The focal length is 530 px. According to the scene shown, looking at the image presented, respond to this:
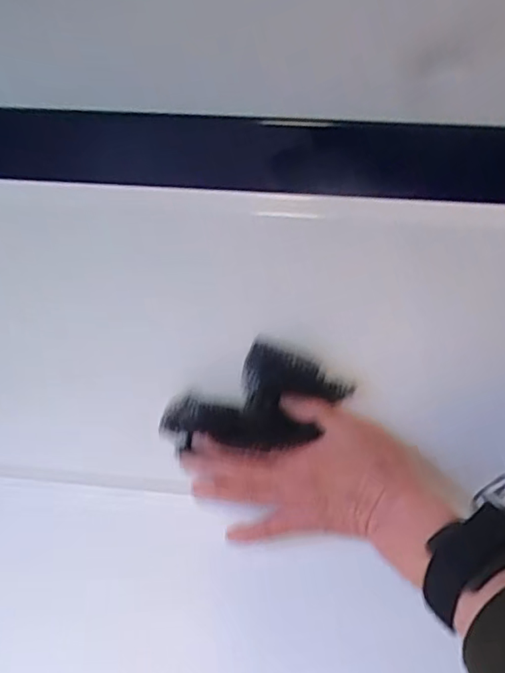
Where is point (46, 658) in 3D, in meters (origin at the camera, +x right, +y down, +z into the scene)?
(-0.180, 0.281, 0.462)

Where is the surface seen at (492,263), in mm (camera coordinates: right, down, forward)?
(162, -49, 358)

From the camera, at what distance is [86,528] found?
43.4cm

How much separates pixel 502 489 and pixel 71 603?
35.8cm

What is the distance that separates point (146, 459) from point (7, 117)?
0.870ft

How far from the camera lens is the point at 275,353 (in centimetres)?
36.5

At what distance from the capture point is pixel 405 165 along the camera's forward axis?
13.68 inches

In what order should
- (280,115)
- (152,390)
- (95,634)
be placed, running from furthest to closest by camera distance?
1. (95,634)
2. (152,390)
3. (280,115)

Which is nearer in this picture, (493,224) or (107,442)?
(493,224)

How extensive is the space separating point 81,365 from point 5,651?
0.274 metres

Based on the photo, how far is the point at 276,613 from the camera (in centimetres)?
44.0

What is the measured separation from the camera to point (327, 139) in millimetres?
353

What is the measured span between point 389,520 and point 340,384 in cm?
9.3

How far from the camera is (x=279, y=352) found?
0.365m

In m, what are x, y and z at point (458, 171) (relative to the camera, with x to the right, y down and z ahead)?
(0.135, -0.108, 0.347)

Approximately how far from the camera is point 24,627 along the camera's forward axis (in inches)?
18.08

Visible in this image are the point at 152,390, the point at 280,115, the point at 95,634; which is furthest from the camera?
the point at 95,634

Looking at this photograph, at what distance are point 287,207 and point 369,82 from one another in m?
0.089

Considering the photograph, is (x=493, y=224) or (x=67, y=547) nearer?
(x=493, y=224)

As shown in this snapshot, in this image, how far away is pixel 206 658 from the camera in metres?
0.447

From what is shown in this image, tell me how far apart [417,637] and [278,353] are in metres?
0.270

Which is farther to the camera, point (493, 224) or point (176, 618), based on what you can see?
point (176, 618)

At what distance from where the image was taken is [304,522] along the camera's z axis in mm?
368
